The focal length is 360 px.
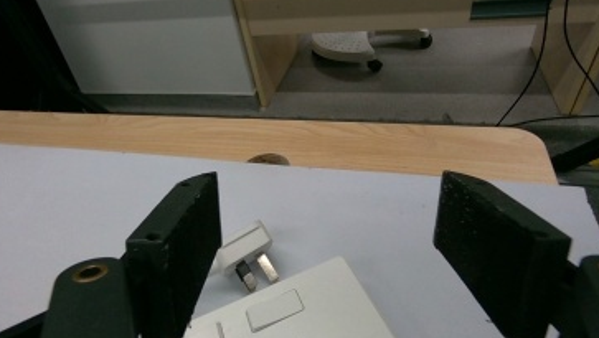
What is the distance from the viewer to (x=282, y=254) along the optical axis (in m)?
0.250

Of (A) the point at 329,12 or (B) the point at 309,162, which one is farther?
(A) the point at 329,12

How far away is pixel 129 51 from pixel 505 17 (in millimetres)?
1459

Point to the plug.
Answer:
(245, 244)

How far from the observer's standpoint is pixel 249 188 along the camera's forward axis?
0.307m

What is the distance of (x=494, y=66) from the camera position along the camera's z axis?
1636 millimetres

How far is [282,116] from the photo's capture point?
5.098ft

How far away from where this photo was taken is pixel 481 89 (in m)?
1.509

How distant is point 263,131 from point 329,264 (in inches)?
9.04

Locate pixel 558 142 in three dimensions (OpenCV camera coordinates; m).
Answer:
(0.894, -0.091, 1.233)

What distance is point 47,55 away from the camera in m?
1.315

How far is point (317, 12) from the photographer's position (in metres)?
1.314

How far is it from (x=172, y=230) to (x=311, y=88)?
1.686m

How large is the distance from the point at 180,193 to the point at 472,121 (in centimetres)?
145.6

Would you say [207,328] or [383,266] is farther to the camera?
[383,266]

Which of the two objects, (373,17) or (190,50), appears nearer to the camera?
(373,17)

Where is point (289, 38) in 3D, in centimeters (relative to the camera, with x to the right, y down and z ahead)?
(-5.1, -66.9, 184.5)

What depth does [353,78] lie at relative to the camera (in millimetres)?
1727
